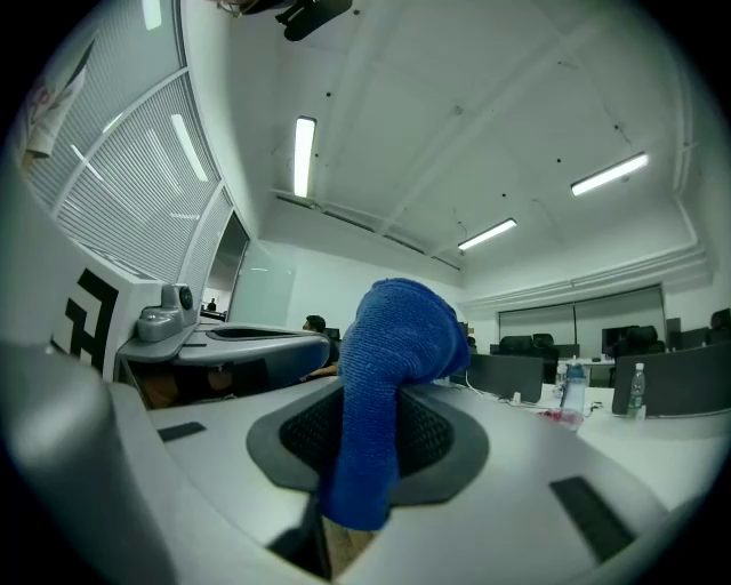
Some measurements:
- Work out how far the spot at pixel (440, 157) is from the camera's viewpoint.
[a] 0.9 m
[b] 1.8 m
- b
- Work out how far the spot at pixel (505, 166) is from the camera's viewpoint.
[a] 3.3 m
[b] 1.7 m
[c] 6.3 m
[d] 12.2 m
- b
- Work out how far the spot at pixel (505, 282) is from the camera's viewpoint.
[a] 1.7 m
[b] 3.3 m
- b
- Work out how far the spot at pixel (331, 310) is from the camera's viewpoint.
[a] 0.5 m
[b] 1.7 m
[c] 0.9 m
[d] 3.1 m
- d
